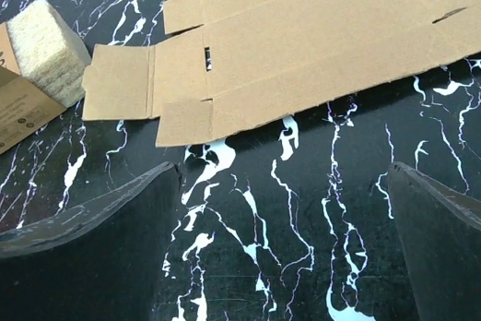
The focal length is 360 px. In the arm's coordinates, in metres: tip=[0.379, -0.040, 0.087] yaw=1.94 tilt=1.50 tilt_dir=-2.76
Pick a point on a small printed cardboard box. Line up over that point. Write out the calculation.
Small printed cardboard box: at (21, 109)
Spot straight below the gripper: (319, 234)
Gap right in the image ≈ -0.241 m
Gap up in the image ≈ 0.118 m
Image right, in the arm's axes = (cos(yaw), sin(yaw)) = (cos(1.94), sin(1.94)) = (-0.361, 0.933)
Image up, in the arm's axes = (-sin(yaw), cos(yaw)) = (-0.933, -0.361)
Move = gap right × image right + gap up × image up = -0.241 × (-0.361, 0.933) + 0.118 × (-0.933, -0.361) = (-0.023, -0.267) m
Target = tip + move = (0.379, -0.040) + (-0.023, -0.267) = (0.356, -0.307) m
Length of the move = √((-0.023)² + (-0.267)²) = 0.268 m
Lined up before moving (within 0.02 m)? 0.268 ≥ 0.02, so no
